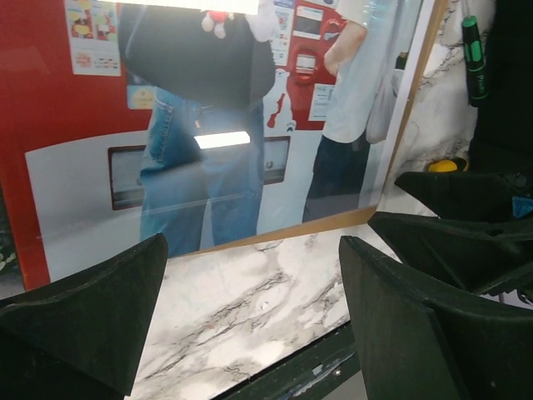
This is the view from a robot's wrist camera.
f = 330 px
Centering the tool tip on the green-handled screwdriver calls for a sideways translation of 20.8 cm right.
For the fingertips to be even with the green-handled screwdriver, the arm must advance 21.1 cm.
